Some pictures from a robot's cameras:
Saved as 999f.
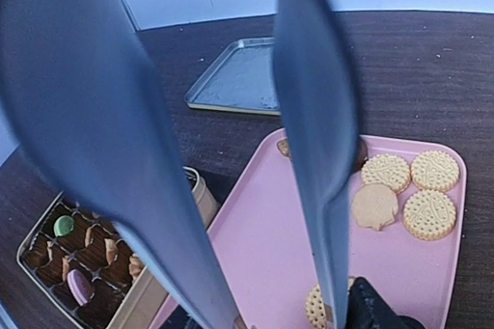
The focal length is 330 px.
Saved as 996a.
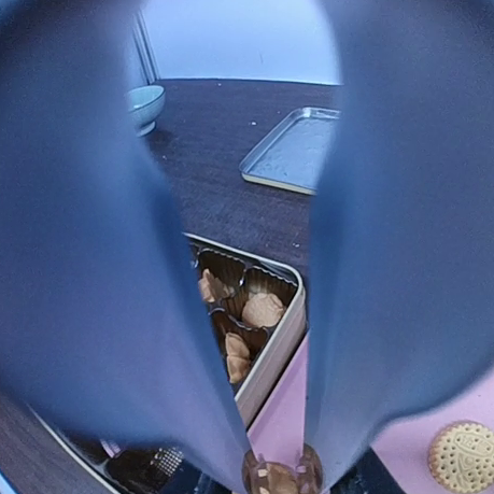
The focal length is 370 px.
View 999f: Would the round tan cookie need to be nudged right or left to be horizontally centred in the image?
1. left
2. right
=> 1.
